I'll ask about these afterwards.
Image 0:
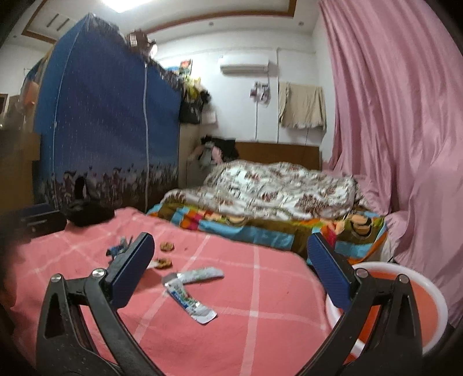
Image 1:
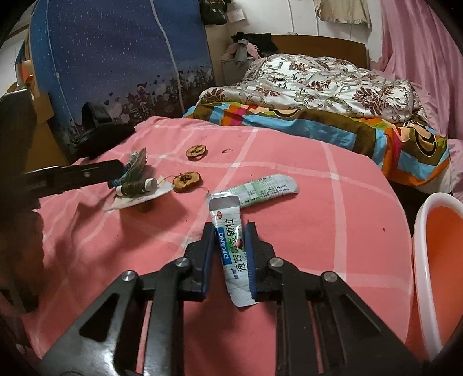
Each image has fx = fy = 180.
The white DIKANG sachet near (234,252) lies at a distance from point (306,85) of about 0.94 meters.
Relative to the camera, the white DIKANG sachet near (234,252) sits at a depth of 0.11 meters.
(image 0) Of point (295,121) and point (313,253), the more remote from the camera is point (295,121).
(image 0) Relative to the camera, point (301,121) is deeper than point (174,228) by 2.01 meters.
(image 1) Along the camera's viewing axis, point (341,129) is 0.45 meters out.
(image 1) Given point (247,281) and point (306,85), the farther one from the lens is point (306,85).
